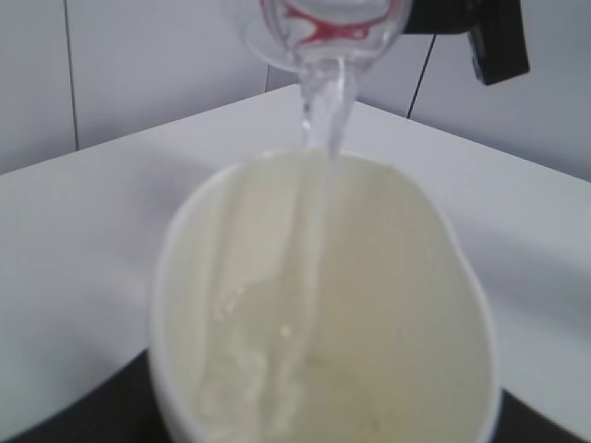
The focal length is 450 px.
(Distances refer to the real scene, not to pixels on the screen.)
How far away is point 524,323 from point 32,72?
401 mm

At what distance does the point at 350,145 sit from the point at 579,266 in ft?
0.832

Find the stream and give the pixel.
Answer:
[324, 138]

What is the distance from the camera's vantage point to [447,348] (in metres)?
0.096

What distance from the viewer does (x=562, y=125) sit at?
56.2 cm

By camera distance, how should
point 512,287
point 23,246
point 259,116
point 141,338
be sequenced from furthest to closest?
point 259,116, point 512,287, point 23,246, point 141,338

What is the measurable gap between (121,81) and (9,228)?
19.2 centimetres

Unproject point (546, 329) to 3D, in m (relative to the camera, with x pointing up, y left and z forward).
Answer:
(-0.082, -0.168, 0.307)

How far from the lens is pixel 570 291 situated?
35.1cm

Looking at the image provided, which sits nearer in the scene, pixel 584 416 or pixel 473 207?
pixel 584 416

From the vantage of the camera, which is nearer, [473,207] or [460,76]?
[473,207]

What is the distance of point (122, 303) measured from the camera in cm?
25.7

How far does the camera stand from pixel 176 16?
46.4cm

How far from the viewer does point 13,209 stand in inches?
12.24

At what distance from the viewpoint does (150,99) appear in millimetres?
474

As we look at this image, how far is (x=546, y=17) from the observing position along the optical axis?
1.729ft

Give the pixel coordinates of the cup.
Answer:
(324, 314)

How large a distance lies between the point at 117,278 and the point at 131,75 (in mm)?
243

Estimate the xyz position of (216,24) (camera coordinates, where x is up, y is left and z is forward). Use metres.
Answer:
(0.208, 0.091, 0.523)
